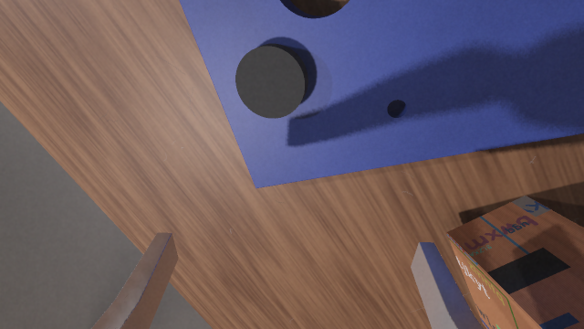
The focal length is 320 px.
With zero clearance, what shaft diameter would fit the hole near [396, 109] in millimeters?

8 millimeters

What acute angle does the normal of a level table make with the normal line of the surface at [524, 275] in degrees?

90 deg

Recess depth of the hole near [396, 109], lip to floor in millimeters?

8 millimeters

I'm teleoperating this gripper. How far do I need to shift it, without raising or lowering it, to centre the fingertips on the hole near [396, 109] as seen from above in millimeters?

50 millimeters

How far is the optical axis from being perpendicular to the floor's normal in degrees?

59 deg

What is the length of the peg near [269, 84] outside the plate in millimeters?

8 millimeters

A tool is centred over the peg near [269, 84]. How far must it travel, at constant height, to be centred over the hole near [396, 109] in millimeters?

57 millimeters

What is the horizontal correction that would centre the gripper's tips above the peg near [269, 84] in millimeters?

52 millimeters

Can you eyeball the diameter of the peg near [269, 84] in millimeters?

32 millimeters

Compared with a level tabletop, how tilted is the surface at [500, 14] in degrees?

0 deg

